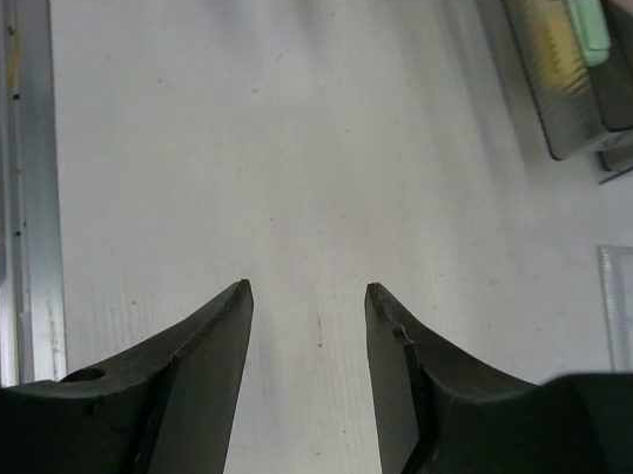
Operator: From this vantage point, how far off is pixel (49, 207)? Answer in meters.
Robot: Maybe 0.297 m.
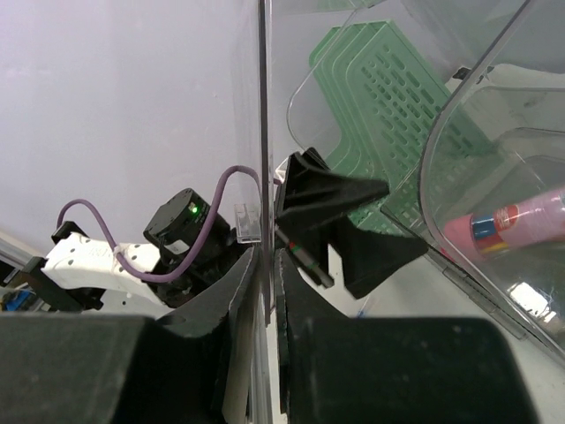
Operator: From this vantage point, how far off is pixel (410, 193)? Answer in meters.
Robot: Maybe 0.526 m.
